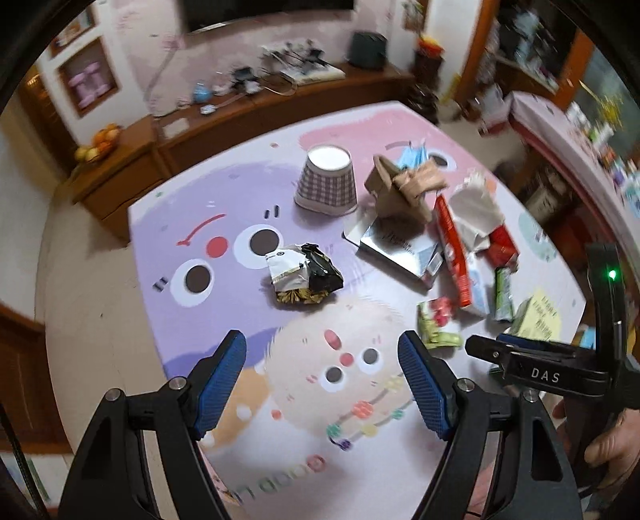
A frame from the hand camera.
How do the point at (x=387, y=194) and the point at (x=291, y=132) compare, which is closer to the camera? point at (x=387, y=194)
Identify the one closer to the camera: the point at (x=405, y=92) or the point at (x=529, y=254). point at (x=529, y=254)
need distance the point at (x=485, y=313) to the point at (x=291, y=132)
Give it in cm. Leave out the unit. 44.7
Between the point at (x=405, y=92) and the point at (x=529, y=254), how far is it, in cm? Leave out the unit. 164.3
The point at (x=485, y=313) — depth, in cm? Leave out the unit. 26.0
